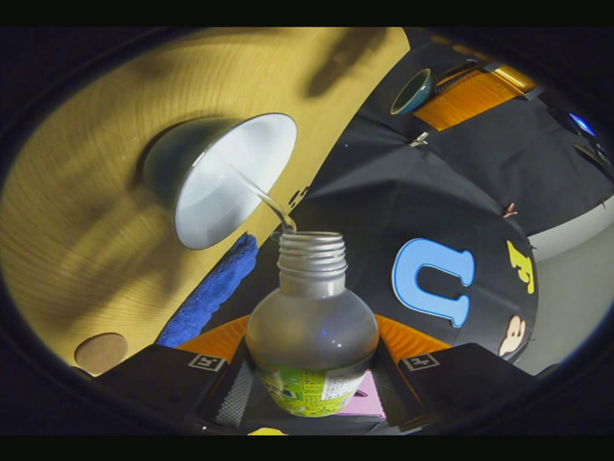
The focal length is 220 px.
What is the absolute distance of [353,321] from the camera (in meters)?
0.089

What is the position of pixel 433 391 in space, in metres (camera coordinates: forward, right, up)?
(0.045, 0.045, -0.061)

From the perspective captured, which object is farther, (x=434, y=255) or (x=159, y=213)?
(x=434, y=255)

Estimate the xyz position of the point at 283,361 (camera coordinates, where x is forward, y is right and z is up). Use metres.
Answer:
(0.079, -0.011, -0.064)

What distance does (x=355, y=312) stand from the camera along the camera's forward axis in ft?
0.306

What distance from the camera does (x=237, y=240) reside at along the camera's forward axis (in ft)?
0.969

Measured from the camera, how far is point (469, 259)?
0.556 meters

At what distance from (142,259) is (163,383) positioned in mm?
111

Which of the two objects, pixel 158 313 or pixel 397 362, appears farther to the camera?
pixel 158 313

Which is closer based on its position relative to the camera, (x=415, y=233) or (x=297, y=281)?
(x=297, y=281)

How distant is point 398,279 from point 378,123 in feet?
1.805

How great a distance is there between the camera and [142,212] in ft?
0.347

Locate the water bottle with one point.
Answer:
[311,324]

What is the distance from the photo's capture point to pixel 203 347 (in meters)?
0.085

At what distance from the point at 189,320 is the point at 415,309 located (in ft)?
1.540

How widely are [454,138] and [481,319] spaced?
743 mm

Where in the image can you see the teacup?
(225, 181)

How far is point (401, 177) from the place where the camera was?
2.229 ft

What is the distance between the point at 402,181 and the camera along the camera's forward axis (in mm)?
678
